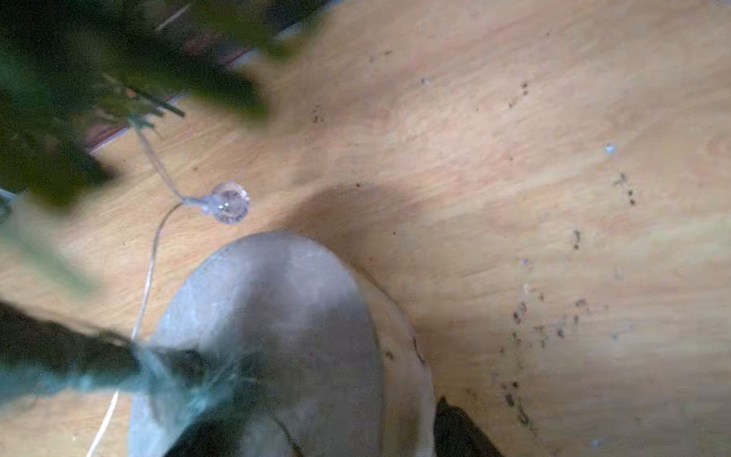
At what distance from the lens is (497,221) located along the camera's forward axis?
5.65 inches

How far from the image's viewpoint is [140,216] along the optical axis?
0.25 metres

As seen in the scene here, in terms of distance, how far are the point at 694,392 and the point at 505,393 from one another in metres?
0.05

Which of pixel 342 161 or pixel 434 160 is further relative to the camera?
pixel 342 161

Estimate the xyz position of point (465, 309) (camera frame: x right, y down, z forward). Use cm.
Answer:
(3.6, 2.8, 13.5)

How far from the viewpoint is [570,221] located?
134mm

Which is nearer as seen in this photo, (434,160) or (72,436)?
(434,160)

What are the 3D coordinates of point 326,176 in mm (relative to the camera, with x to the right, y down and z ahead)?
(-22, -27, 188)

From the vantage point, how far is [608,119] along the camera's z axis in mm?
143

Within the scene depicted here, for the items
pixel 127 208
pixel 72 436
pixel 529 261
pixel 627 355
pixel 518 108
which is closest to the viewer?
pixel 627 355

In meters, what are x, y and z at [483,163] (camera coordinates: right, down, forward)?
(0.049, -0.026, 0.156)

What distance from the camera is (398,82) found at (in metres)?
0.20

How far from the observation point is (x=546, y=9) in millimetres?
176

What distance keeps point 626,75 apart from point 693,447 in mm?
119

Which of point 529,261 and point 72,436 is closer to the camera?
point 529,261

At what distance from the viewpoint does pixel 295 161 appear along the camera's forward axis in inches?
7.96

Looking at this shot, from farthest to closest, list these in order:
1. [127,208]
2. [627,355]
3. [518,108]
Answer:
[127,208], [518,108], [627,355]

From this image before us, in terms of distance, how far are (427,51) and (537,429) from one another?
17.0 cm

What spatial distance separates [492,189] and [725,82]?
78 mm

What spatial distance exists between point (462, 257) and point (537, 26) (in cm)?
11.1

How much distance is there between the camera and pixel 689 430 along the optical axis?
102 mm

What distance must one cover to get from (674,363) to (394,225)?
9.7 centimetres

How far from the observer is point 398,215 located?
0.529 feet
